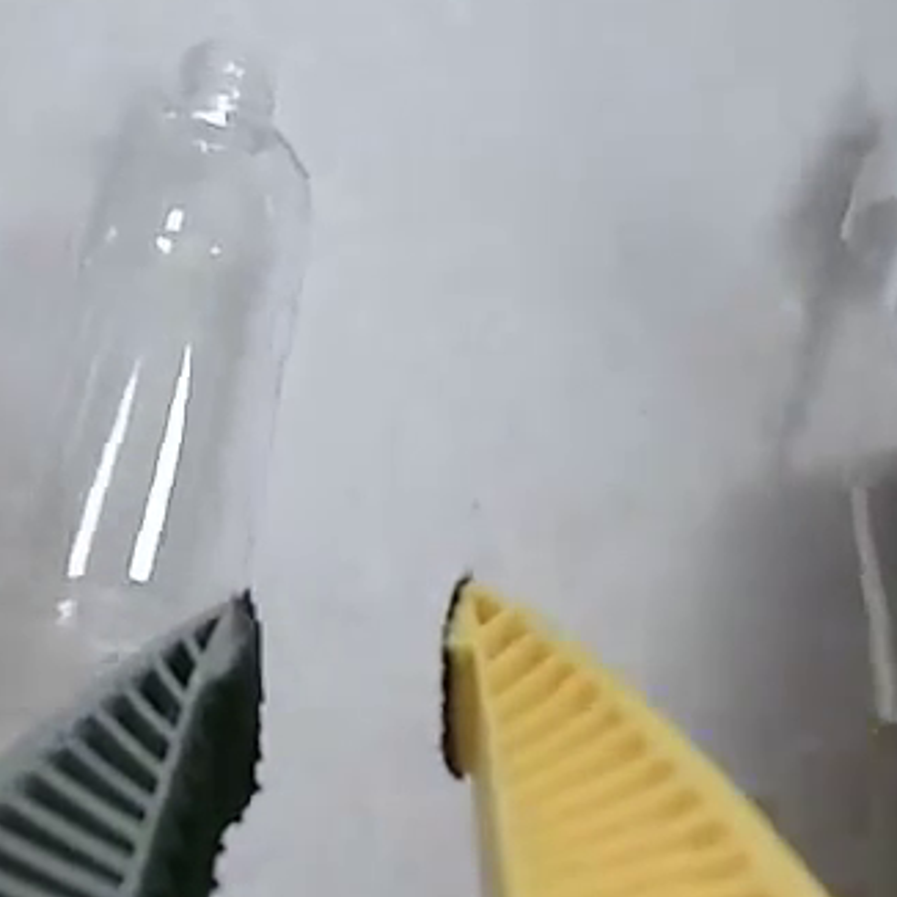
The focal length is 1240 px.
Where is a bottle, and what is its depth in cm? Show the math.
Position in the image: (193, 240)
Edges: (70, 338), (279, 372)
Size in pixels = √((279 - 70)² + (372 - 338)²) = 212 px
Physical size ≈ 4.1 cm
Distance from the camera = focal length · physical size / size in pixels = 1240 · 4.1 / 212 = 24.0 cm
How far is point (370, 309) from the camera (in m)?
0.251
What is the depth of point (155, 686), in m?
0.114
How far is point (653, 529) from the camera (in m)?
0.238
